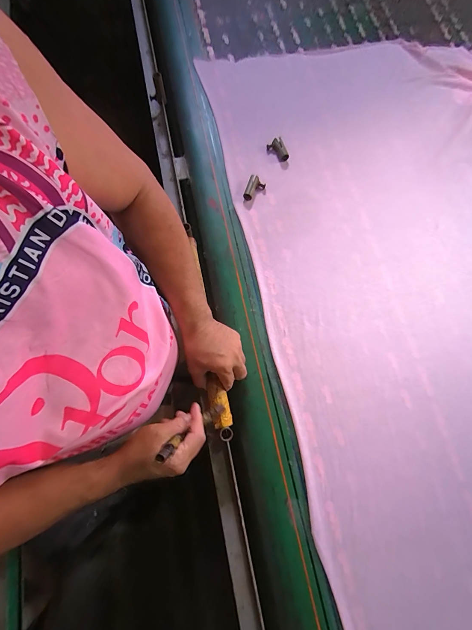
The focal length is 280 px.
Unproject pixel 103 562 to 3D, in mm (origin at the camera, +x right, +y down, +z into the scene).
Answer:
(-576, 1076, 1198)

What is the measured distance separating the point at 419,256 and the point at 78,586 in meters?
1.770

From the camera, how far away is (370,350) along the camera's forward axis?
1.856 ft

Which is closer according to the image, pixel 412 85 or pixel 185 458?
pixel 185 458

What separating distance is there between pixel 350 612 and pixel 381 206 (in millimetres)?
782

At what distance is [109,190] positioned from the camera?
330 mm

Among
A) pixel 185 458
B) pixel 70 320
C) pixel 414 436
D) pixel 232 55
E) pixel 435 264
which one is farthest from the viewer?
pixel 232 55

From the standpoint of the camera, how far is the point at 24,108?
0.213 meters

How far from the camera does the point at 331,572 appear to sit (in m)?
0.456

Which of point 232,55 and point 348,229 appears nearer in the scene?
point 348,229

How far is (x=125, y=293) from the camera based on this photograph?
1.046ft

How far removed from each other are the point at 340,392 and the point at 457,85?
91.4cm

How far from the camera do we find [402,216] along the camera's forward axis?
2.137ft

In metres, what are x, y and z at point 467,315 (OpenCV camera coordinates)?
(0.495, 0.000, 0.589)

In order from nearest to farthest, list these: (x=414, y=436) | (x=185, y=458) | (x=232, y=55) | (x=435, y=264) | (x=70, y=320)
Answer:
(x=70, y=320) → (x=185, y=458) → (x=414, y=436) → (x=435, y=264) → (x=232, y=55)

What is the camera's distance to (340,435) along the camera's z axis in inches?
20.39

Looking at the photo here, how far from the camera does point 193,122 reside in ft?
2.329

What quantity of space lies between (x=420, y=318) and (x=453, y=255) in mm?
179

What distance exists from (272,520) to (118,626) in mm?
1250

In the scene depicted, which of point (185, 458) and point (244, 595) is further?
point (244, 595)

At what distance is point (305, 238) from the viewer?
0.621 m

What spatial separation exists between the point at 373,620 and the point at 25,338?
653 mm

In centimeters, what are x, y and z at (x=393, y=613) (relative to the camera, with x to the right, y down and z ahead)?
(25.5, 48.5, 44.7)
